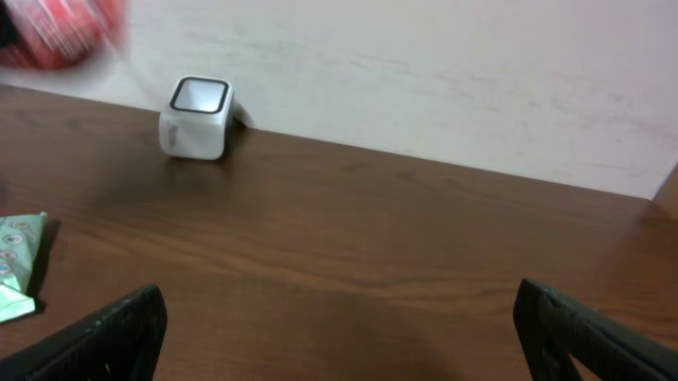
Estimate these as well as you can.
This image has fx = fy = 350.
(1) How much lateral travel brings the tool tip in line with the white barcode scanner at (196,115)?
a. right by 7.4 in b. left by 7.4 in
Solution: b
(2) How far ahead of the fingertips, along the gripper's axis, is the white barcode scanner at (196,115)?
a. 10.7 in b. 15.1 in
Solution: b
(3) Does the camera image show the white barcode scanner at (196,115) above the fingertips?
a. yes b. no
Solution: a
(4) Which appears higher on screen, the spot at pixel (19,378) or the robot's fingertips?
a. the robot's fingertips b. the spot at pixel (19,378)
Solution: a
